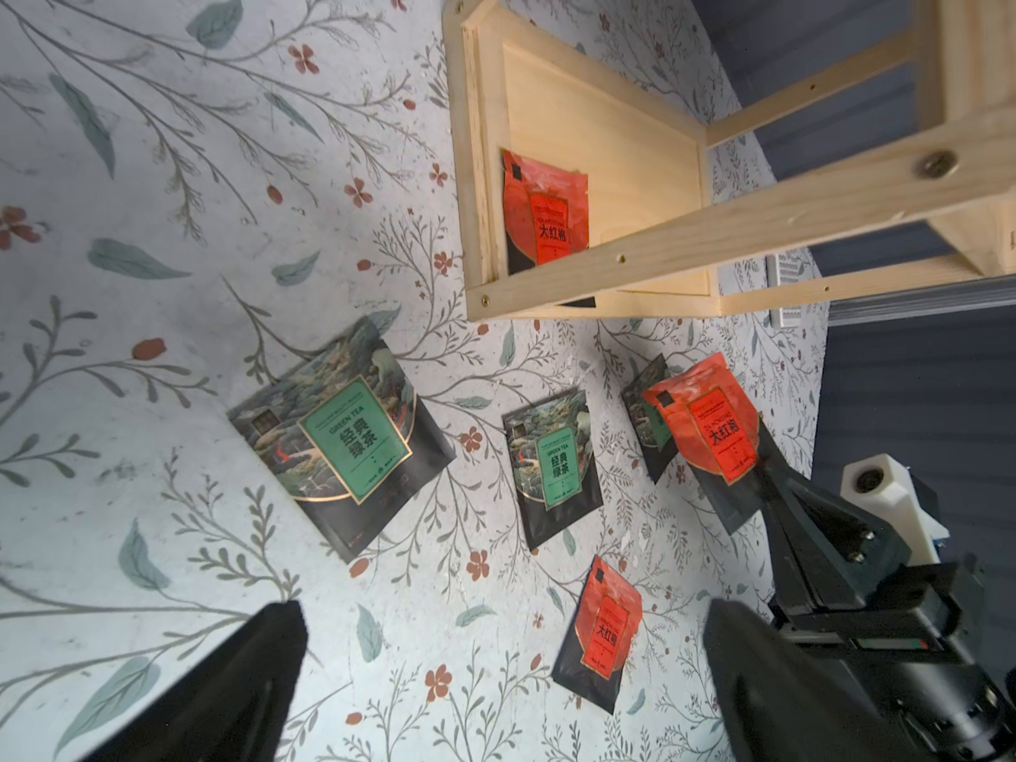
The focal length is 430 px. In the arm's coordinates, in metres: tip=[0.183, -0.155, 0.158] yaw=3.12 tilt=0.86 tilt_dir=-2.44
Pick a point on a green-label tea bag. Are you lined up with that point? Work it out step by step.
Green-label tea bag: pixel (557, 446)
Where the gripper would land if lowered straight down: (302, 508)
Error right in the image ≈ 0.170 m
Error up in the image ≈ 0.019 m
Image right, in the arm's axes = (cos(yaw), sin(yaw)) = (cos(3.12), sin(3.12)) = (-1.000, 0.022)
Image up, in the arm's axes = (-sin(yaw), cos(yaw)) = (-0.022, -1.000)
Move = error right × image right + error up × image up = 0.170 × (-1.000, 0.022) + 0.019 × (-0.022, -1.000) = (-0.170, -0.015) m
Target = tip + move = (0.183, -0.155) + (-0.170, -0.015) = (0.013, -0.170) m
Distance to move = √((-0.170)² + (-0.015)²) = 0.171 m
Lined up (within 0.02 m)? 0.171 ≥ 0.02, so no
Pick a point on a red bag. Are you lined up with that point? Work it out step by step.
Red bag: pixel (700, 401)
Where the gripper would land if lowered straight down: (302, 508)
Error right in the image ≈ 0.200 m
Error up in the image ≈ 0.048 m
Image right, in the arm's axes = (cos(yaw), sin(yaw)) = (cos(3.12), sin(3.12)) = (-1.000, 0.022)
Image up, in the arm's axes = (-sin(yaw), cos(yaw)) = (-0.022, -1.000)
Move = error right × image right + error up × image up = 0.200 × (-1.000, 0.022) + 0.048 × (-0.022, -1.000) = (-0.201, -0.044) m
Target = tip + move = (0.183, -0.155) + (-0.201, -0.044) = (-0.018, -0.199) m
Distance to move = √((-0.201)² + (-0.044)²) = 0.206 m
Lined up (within 0.02 m)? 0.206 ≥ 0.02, so no
